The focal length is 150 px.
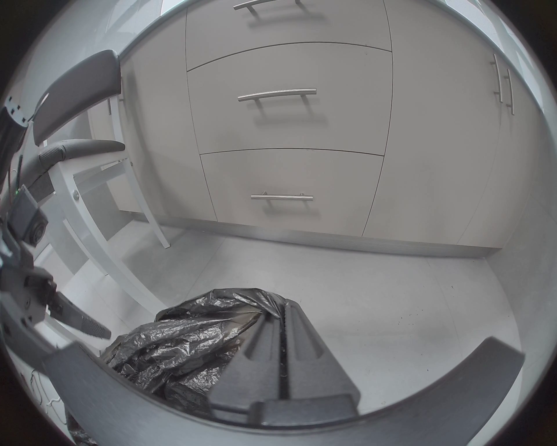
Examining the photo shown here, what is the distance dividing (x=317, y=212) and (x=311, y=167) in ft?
0.393

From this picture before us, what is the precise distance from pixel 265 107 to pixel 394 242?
1.821ft

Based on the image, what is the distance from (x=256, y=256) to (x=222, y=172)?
0.290 m

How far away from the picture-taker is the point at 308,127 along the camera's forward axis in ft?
0.892

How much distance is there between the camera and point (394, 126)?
22.2cm

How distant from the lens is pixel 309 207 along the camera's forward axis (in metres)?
0.378

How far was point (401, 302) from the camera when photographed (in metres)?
0.315

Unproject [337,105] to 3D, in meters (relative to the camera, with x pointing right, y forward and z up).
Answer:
(0.112, 0.233, 0.225)

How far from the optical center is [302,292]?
0.387m

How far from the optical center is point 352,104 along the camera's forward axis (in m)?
0.224

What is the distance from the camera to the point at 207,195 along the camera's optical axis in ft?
1.421

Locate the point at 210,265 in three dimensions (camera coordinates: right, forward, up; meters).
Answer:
(-0.233, 0.477, -0.146)

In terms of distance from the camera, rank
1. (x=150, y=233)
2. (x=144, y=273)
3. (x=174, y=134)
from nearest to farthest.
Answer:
(x=174, y=134)
(x=144, y=273)
(x=150, y=233)

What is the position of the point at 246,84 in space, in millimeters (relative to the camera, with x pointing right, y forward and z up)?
(-67, 240, 285)

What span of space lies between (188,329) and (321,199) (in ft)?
1.149

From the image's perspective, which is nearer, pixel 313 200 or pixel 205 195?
pixel 313 200

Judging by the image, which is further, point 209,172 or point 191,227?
point 191,227

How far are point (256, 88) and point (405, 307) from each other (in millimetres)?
647

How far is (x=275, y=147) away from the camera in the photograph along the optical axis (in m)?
0.312

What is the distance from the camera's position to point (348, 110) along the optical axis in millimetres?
234

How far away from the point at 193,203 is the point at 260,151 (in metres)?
0.302

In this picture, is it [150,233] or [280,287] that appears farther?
[150,233]

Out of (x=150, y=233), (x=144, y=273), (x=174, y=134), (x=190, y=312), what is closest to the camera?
(x=190, y=312)
